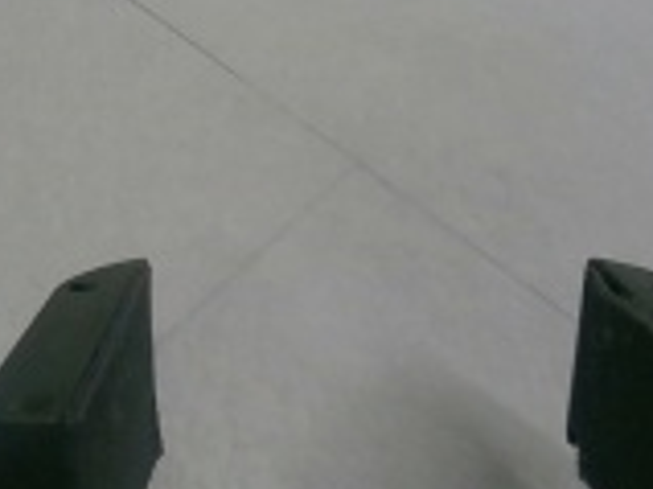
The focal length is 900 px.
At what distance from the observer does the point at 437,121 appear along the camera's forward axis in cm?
16.0

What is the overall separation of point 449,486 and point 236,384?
3.5 centimetres

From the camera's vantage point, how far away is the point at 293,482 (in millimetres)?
127

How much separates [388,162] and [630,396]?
7.7cm

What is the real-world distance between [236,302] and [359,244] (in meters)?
0.02

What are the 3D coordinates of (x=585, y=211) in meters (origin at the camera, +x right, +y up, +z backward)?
(0.042, 0.005, -0.148)

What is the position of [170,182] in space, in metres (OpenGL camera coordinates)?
(-0.027, 0.011, -0.156)

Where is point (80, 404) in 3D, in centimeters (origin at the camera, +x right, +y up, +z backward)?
(-2.0, -1.3, -7.0)

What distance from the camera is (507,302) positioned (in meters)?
0.14

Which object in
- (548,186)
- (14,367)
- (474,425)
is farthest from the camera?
(548,186)

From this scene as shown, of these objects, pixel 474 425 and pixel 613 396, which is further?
pixel 474 425

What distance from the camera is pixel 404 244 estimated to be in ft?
0.48

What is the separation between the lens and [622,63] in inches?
6.45

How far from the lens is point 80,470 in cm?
6.8

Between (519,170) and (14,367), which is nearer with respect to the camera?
(14,367)

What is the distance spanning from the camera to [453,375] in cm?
13.4

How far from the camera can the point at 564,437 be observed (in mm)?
129

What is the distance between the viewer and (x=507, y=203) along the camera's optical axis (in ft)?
0.49

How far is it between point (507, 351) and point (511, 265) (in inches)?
0.60

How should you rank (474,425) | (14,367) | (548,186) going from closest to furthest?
(14,367) < (474,425) < (548,186)

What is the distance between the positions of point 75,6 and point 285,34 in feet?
0.14
